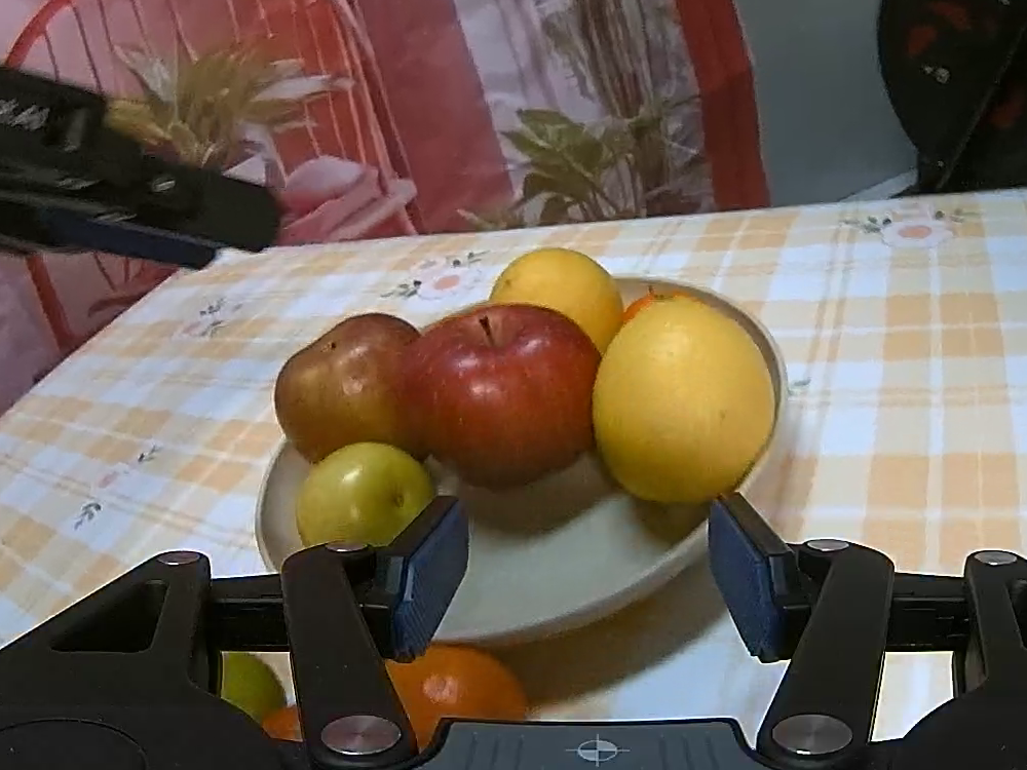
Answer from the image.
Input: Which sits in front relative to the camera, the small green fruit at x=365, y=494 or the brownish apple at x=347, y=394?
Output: The small green fruit
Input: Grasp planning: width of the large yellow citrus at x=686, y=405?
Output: ~5.6 cm
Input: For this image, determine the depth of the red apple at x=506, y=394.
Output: ~23.7 cm
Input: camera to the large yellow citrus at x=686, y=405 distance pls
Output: ~21.3 cm
